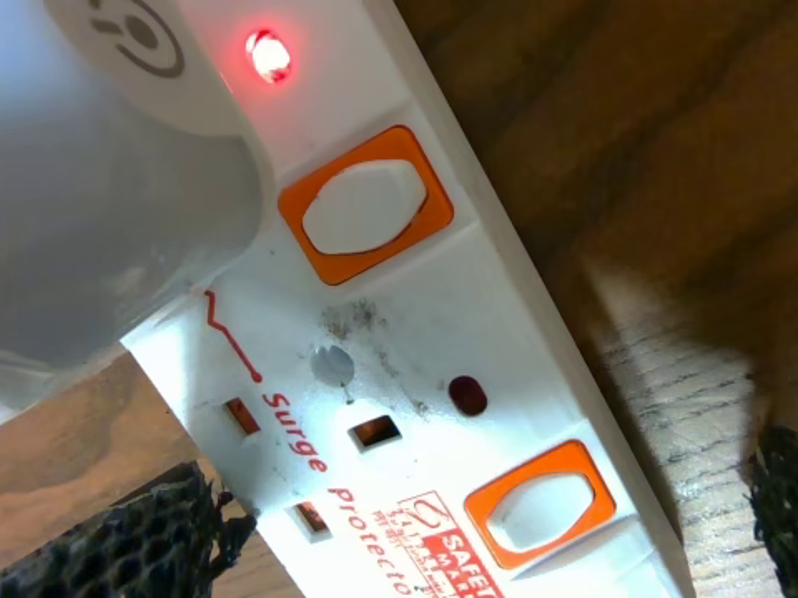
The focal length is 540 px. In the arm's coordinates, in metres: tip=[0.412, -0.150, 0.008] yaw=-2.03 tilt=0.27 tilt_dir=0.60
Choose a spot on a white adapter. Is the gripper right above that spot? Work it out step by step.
White adapter: pixel (52, 183)
Going straight down, the gripper lands at: (462, 494)
Error right in the image: about -0.026 m
Error up in the image: about 0.056 m
Image right, in the arm's axes = (cos(yaw), sin(yaw)) = (cos(-2.03), sin(-2.03)) = (-0.443, -0.896)
Image up, in the arm's axes = (-sin(yaw), cos(yaw)) = (0.896, -0.443)
Move = error right * image right + error up * image up = -0.026 * (-0.443, -0.896) + 0.056 * (0.896, -0.443) = (0.062, -0.002) m
Target = tip + move = (0.412, -0.150) + (0.062, -0.002) = (0.474, -0.152) m
Length of the move = sqrt(0.062^2 + (-0.002)^2) = 0.062 m
Lined up (within 0.02 m)? 0.062 >= 0.02, so no
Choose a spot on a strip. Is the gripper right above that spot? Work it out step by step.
Strip: pixel (434, 382)
Going straight down, the gripper lands at: (462, 494)
Error right in the image: about -0.003 m
Error up in the image: about 0.026 m
Image right, in the arm's axes = (cos(yaw), sin(yaw)) = (cos(-2.03), sin(-2.03)) = (-0.443, -0.896)
Image up, in the arm's axes = (-sin(yaw), cos(yaw)) = (0.896, -0.443)
Move = error right * image right + error up * image up = -0.003 * (-0.443, -0.896) + 0.026 * (0.896, -0.443) = (0.025, -0.009) m
Target = tip + move = (0.412, -0.150) + (0.025, -0.009) = (0.437, -0.159) m
Length of the move = sqrt(0.025^2 + (-0.009)^2) = 0.027 m
Lined up (within 0.02 m)? 0.027 >= 0.02, so no
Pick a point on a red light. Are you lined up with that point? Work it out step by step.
Red light: pixel (270, 53)
Going straight down, the gripper lands at: (462, 494)
Error right in the image: about -0.023 m
Error up in the image: about 0.070 m
Image right, in the arm's axes = (cos(yaw), sin(yaw)) = (cos(-2.03), sin(-2.03)) = (-0.443, -0.896)
Image up, in the arm's axes = (-sin(yaw), cos(yaw)) = (0.896, -0.443)
Move = error right * image right + error up * image up = -0.023 * (-0.443, -0.896) + 0.070 * (0.896, -0.443) = (0.073, -0.010) m
Target = tip + move = (0.412, -0.150) + (0.073, -0.010) = (0.485, -0.160) m
Length of the move = sqrt(0.073^2 + (-0.010)^2) = 0.074 m
Lined up (within 0.02 m)? 0.074 >= 0.02, so no
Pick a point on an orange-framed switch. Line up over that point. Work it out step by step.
Orange-framed switch: pixel (366, 203)
Going straight down, the gripper lands at: (462, 494)
Error right in the image: about -0.012 m
Error up in the image: about 0.051 m
Image right, in the arm's axes = (cos(yaw), sin(yaw)) = (cos(-2.03), sin(-2.03)) = (-0.443, -0.896)
Image up, in the arm's axes = (-sin(yaw), cos(yaw)) = (0.896, -0.443)
Move = error right * image right + error up * image up = -0.012 * (-0.443, -0.896) + 0.051 * (0.896, -0.443) = (0.051, -0.012) m
Target = tip + move = (0.412, -0.150) + (0.051, -0.012) = (0.463, -0.162) m
Length of the move = sqrt(0.051^2 + (-0.012)^2) = 0.052 m
Lined up to begin with (within 0.02 m)? 0.052 >= 0.02, so no
